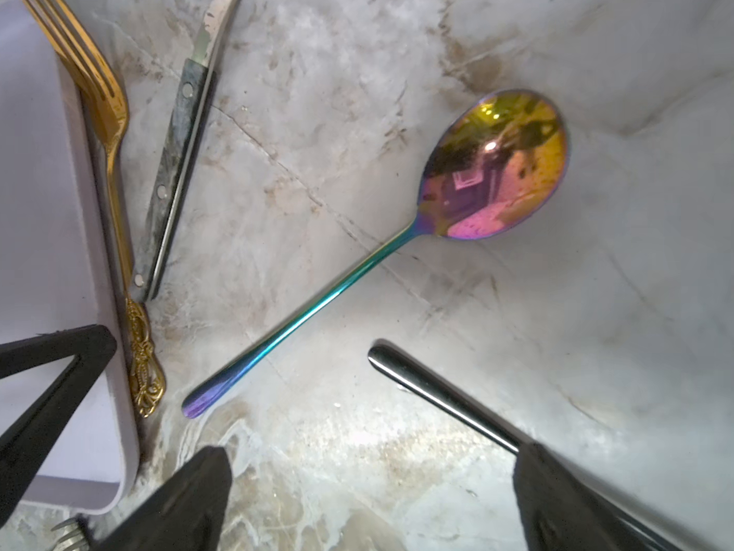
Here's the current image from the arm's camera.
end effector to the teal handle at 205,394 axial - 6.8 cm.
gripper translation to the gold fork - 15.1 cm to the left, then 9.2 cm up, then 14.1 cm forward.
L/R of the teal handle at 205,394 w.r.t. gripper - Left.
